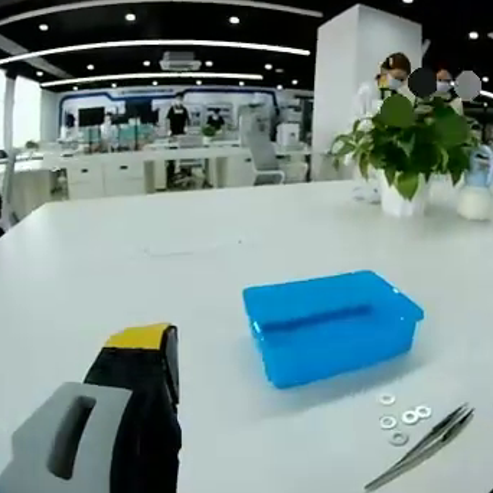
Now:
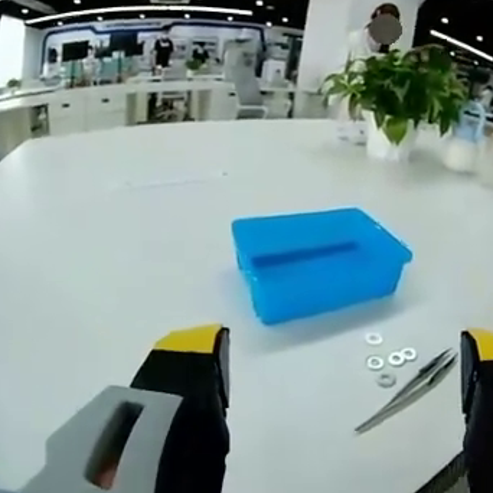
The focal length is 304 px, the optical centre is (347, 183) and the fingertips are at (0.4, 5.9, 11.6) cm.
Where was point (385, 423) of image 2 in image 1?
[397, 480]
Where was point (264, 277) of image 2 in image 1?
[275, 342]
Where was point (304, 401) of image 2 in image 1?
[315, 461]
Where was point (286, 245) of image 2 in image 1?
[297, 311]
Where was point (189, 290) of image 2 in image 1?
[202, 356]
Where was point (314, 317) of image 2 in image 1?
[327, 380]
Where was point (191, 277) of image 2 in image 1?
[204, 344]
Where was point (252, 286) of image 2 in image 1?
[264, 352]
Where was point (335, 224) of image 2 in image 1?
[347, 287]
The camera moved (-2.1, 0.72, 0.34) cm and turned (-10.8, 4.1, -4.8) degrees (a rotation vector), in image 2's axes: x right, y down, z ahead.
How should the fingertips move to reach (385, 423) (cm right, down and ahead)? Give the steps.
Match in image 1: (397, 480)
Lens distortion: too large to triangulate
Depth by eye ≈ 17.3 cm
Right of the camera ≈ 2.8 cm
Down from the camera ≈ 17.9 cm
Offset = (right, down, depth) - fingertips = (2.8, 17.9, 17.3) - (0.4, 5.9, 11.6) = (2.4, 12.0, 5.7) cm
Between the fingers? no
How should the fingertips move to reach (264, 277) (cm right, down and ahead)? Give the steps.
Match in image 1: (275, 342)
Lens distortion: too large to triangulate
Depth by eye ≈ 31.4 cm
Right of the camera ≈ -9.1 cm
Down from the camera ≈ 10.3 cm
Offset = (right, down, depth) - fingertips = (-9.1, 10.3, 31.4) - (0.4, 5.9, 11.6) = (-9.5, 4.4, 19.8) cm
Between the fingers? no
